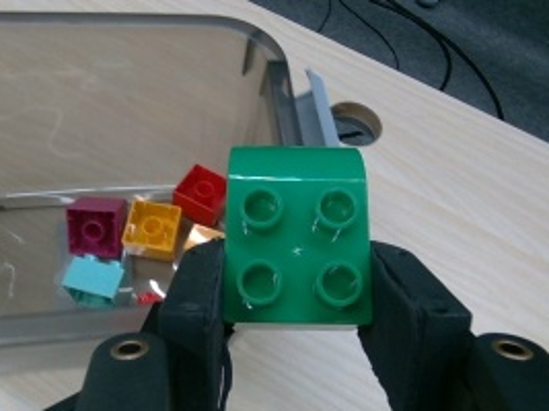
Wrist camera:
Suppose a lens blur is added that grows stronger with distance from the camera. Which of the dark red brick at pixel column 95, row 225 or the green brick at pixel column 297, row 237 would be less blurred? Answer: the green brick
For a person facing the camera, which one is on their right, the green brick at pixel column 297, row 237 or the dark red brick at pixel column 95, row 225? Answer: the dark red brick
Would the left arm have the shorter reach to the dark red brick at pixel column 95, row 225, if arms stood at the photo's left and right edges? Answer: yes
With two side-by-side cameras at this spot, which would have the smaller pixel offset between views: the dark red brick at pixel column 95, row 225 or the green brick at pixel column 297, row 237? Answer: the dark red brick
